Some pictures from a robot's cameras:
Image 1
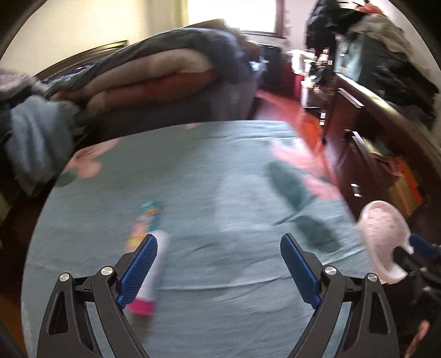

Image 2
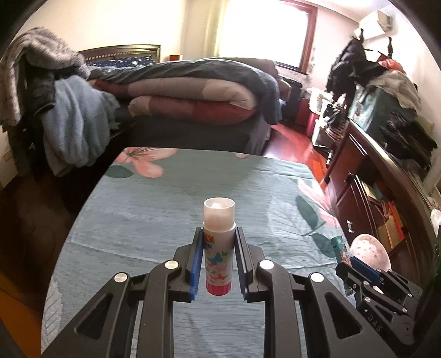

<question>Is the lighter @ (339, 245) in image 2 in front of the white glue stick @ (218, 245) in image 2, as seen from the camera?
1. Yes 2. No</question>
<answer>2</answer>
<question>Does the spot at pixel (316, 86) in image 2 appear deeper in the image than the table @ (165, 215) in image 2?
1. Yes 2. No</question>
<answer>1</answer>
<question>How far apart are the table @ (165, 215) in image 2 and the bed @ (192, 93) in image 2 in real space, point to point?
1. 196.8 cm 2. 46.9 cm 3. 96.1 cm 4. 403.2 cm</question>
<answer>2</answer>
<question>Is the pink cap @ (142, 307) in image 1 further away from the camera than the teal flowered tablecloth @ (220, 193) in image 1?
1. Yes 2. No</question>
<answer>2</answer>
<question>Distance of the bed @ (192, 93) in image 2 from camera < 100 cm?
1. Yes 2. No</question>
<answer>1</answer>
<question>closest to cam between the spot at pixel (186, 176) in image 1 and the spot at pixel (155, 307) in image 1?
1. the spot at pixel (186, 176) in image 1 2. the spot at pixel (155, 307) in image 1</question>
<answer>2</answer>
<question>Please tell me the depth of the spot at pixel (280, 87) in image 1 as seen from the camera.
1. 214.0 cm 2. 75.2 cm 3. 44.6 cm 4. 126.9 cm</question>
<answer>1</answer>
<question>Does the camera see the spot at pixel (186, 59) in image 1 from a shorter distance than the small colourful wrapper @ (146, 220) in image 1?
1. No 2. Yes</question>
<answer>1</answer>
